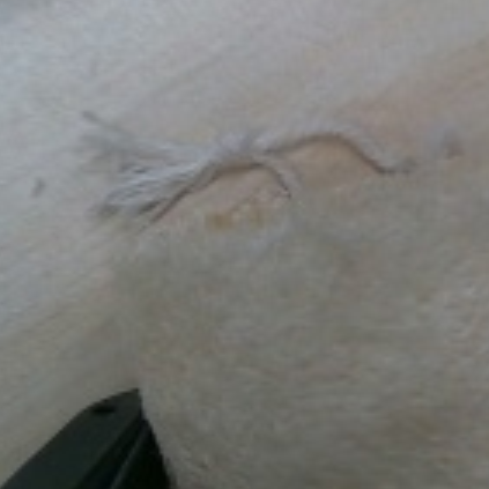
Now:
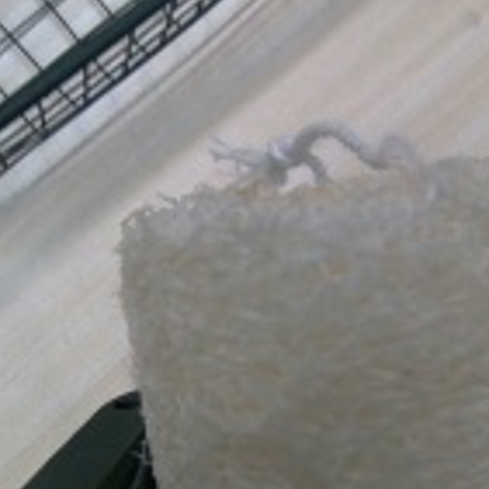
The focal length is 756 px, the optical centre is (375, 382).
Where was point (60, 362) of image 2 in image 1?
[19, 231]
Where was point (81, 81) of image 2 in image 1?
out of view
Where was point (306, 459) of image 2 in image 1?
moved
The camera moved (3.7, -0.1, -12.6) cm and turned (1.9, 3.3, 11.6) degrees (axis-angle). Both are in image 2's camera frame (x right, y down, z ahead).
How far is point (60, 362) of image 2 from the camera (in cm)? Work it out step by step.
Match in image 1: (19, 231)
Lens distortion: small
Without the rotation = (19, 231) rotated by (-1.9, -3.3, -11.6) degrees = (-55, 333)
Disparity in x = -55 - 60 = -115 px
Pixels from centre = -55 - 375 = -430 px
Depth = (focal length · move right - pixels from centre · move ahead) / disparity = (756 · 3.7 - (-430) · (-12.6)) / (-115) = (2797.2 - 5418) / (-115) = -2620.8 / (-115) = 22.8 cm
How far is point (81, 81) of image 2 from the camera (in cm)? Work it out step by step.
Match in image 1: out of view, so can't triangulate
Estimated depth ≈ 21.7 cm
